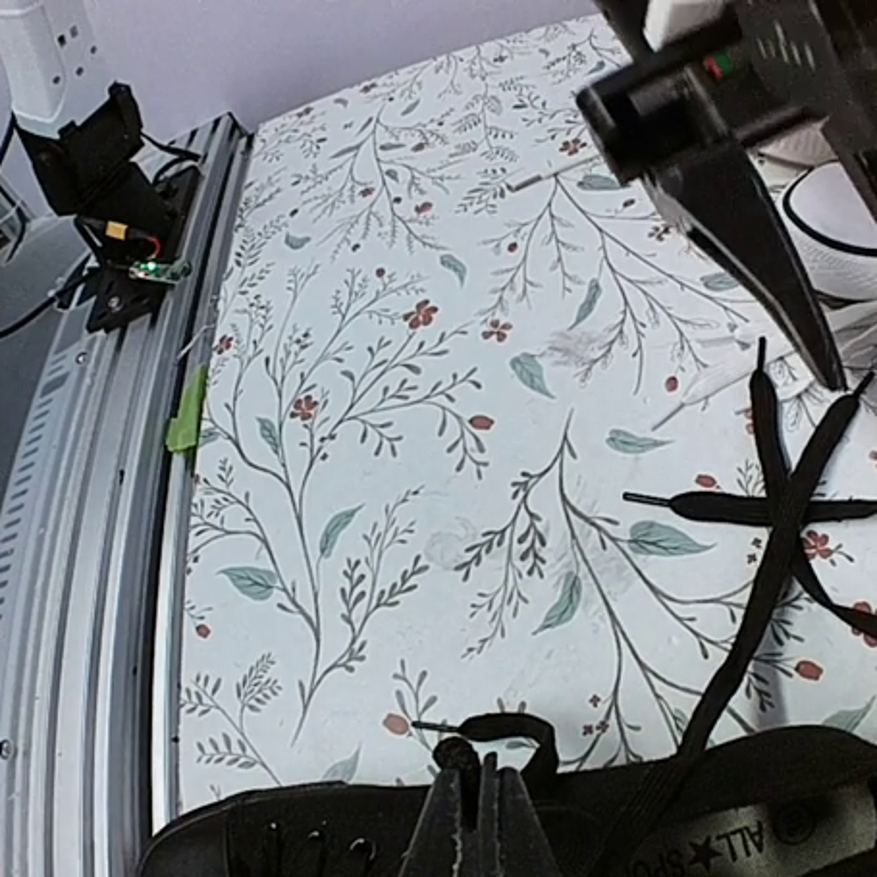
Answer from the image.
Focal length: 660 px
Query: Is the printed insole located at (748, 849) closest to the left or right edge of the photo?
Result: right
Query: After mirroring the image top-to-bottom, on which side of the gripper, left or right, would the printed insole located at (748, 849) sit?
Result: right
